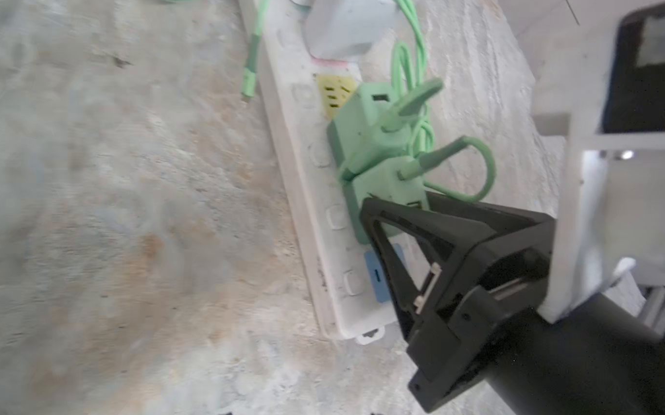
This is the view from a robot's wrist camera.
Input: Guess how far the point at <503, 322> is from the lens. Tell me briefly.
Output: Somewhere near 111 millimetres.
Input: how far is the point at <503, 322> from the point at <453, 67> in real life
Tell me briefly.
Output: Estimated: 362 millimetres.
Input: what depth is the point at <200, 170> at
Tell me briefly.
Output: Depth: 214 millimetres.
